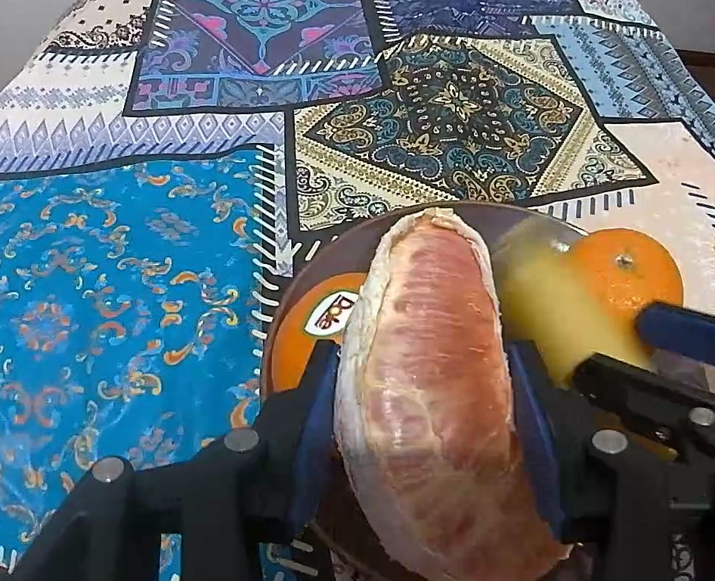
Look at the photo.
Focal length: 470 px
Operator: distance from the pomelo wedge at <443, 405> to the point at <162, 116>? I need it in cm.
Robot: 29.4 cm
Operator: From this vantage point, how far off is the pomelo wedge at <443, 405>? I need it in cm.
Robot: 9.5 cm
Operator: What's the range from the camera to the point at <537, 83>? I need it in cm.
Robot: 31.8 cm
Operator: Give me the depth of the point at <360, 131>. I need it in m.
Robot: 0.296 m
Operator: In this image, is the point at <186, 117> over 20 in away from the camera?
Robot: no
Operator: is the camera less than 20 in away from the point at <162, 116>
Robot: yes
